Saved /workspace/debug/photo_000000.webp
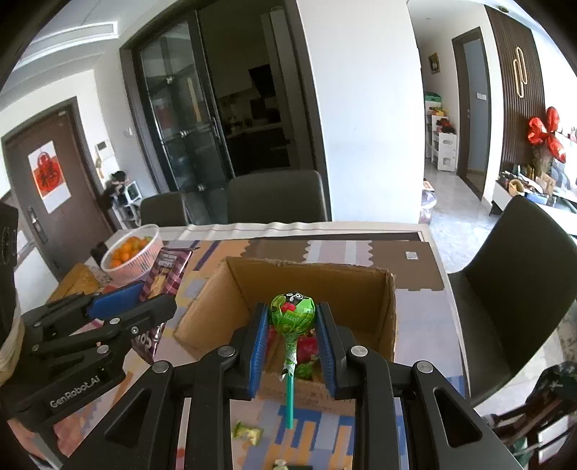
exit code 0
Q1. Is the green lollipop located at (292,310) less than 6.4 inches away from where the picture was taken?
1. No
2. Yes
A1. 2.

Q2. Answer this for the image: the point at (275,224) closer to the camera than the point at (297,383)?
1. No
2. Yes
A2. 1.

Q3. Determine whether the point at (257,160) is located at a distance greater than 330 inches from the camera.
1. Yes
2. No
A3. 2.

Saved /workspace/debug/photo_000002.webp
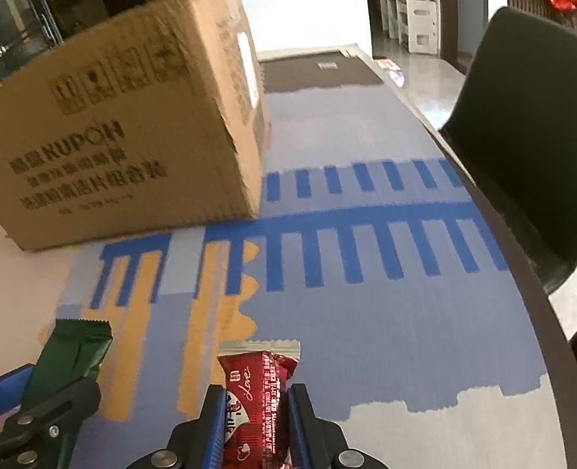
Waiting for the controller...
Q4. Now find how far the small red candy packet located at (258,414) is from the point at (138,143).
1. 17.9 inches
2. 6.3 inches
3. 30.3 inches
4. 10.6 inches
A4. 2.

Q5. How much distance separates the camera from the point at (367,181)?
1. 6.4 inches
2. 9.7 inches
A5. 2.

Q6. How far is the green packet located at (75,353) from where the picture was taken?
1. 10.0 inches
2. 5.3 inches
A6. 2.

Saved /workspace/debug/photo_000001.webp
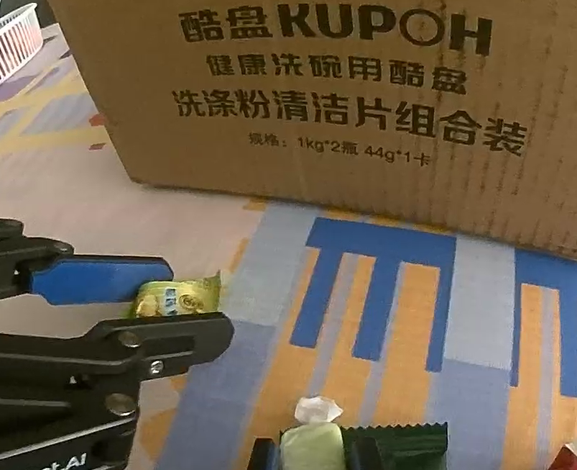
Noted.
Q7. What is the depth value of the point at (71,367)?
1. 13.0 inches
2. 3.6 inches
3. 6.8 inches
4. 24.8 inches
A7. 2.

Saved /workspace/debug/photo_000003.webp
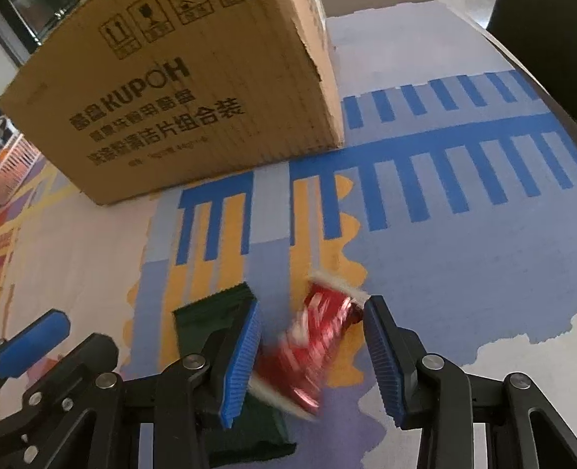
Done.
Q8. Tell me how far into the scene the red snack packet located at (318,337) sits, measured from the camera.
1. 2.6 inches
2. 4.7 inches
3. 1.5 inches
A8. 2.

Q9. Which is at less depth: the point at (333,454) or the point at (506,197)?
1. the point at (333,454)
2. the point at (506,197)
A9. 1.

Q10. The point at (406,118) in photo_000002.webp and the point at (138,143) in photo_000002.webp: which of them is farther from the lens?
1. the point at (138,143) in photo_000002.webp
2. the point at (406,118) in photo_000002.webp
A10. 2.

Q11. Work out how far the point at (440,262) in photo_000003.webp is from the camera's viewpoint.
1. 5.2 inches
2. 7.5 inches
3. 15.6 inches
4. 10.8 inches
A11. 1.

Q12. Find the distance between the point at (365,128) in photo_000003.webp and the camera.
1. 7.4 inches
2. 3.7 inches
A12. 1.

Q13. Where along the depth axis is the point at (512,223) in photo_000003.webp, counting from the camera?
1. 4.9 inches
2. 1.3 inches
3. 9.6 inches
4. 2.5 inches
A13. 1.

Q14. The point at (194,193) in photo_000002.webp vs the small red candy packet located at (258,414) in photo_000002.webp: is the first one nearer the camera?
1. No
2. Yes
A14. 1.

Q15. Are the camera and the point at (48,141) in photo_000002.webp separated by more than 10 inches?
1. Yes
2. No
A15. 2.

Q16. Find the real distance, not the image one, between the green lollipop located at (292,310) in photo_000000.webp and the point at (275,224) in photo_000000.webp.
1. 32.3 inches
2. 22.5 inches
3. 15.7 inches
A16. 2.

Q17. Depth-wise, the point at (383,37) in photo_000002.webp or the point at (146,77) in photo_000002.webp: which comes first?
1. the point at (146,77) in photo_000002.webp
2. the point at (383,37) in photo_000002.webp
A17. 1.

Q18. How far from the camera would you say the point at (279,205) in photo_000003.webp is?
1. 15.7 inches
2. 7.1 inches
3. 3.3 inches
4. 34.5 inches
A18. 2.

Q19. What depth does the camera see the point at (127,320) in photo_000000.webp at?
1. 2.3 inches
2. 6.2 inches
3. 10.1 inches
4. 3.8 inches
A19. 4.

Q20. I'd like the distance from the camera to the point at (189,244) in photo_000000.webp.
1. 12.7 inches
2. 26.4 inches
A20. 2.

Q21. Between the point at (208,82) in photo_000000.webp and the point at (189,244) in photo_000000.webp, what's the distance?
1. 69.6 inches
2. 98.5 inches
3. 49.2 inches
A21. 3.

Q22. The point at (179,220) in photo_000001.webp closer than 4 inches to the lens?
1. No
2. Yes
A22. 1.

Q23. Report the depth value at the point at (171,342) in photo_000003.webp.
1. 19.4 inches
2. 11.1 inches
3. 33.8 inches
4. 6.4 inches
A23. 4.

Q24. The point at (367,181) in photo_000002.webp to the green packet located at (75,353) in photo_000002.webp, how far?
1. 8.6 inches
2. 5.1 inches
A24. 1.

